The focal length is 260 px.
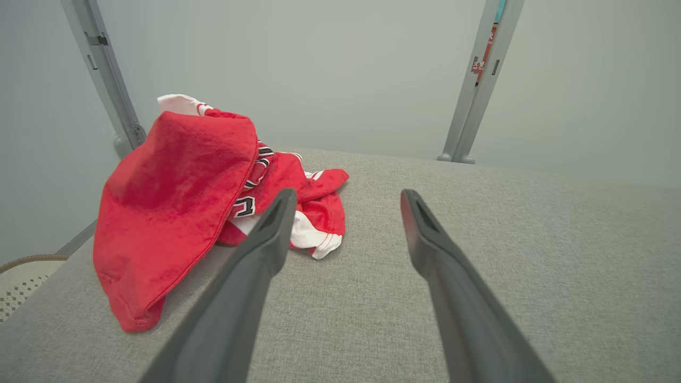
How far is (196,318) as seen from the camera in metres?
0.057

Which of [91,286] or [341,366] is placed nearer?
[341,366]

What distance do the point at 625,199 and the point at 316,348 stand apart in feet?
1.653

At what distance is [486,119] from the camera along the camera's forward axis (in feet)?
2.208

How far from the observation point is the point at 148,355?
0.190m

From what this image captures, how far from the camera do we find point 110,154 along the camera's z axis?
685 millimetres

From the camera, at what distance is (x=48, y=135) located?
53.1 cm

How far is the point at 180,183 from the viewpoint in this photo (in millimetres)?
233

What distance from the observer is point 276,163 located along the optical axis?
0.961 feet

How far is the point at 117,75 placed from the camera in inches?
27.83

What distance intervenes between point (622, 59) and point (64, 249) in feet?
4.573

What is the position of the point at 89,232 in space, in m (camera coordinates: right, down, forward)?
(-0.657, 0.126, 0.661)

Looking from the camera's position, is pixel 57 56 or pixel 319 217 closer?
pixel 319 217

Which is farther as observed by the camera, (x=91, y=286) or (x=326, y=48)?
(x=326, y=48)

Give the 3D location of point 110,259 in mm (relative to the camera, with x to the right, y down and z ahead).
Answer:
(-202, 67, 223)

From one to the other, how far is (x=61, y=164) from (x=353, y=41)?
0.732 metres

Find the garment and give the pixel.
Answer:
[181,196]

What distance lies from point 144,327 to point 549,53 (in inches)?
33.14
